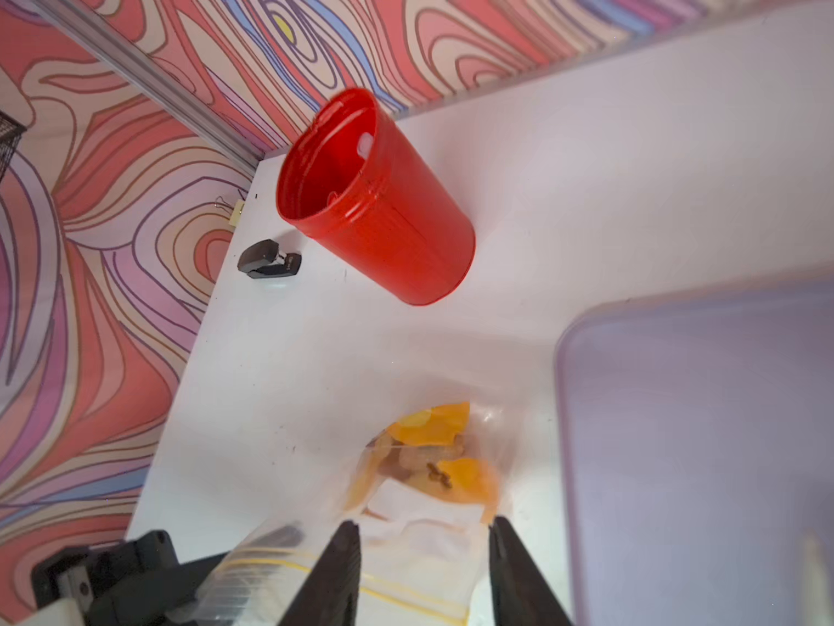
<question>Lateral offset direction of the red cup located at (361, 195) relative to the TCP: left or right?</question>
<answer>Left.</answer>
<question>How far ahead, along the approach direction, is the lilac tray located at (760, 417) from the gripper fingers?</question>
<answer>About 0.115 m.</answer>
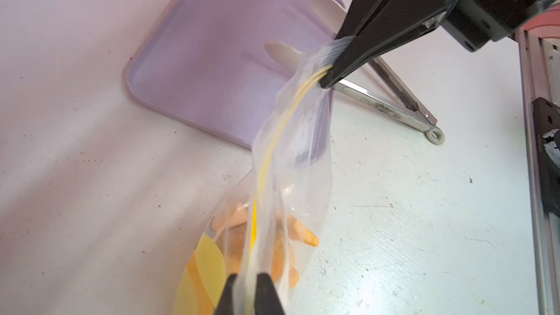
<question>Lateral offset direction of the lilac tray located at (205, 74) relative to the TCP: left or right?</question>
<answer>Left.</answer>
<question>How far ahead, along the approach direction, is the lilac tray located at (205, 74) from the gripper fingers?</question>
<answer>About 0.276 m.</answer>
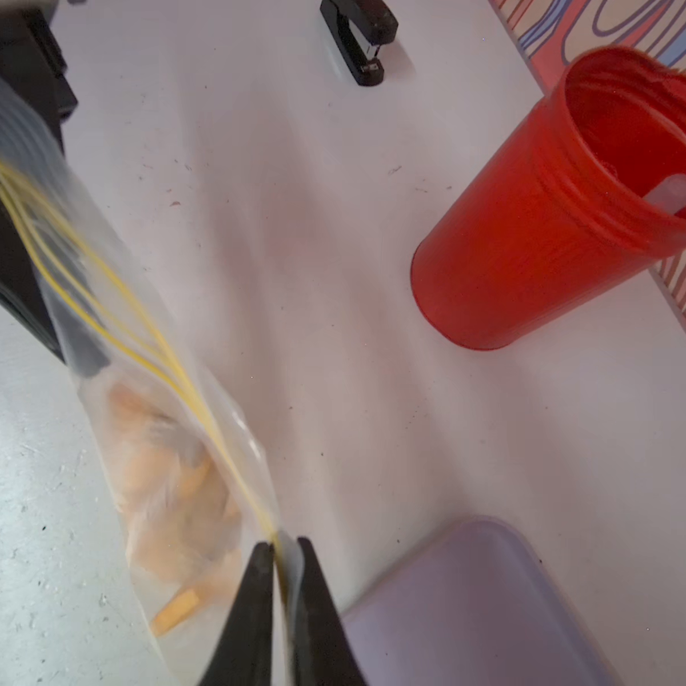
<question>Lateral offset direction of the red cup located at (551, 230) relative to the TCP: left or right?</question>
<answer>Right.</answer>
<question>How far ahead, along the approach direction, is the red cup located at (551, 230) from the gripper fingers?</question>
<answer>About 0.142 m.</answer>
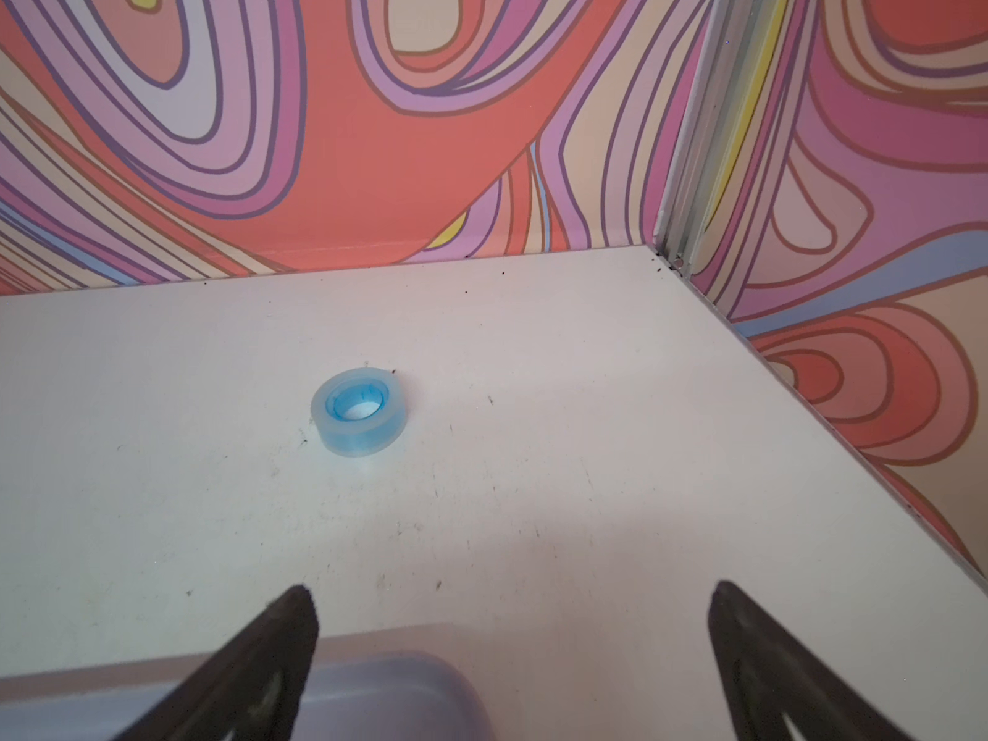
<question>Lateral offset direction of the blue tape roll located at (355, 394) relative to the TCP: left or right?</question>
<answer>Left.</answer>
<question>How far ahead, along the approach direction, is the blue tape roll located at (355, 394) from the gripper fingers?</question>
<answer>About 0.162 m.</answer>
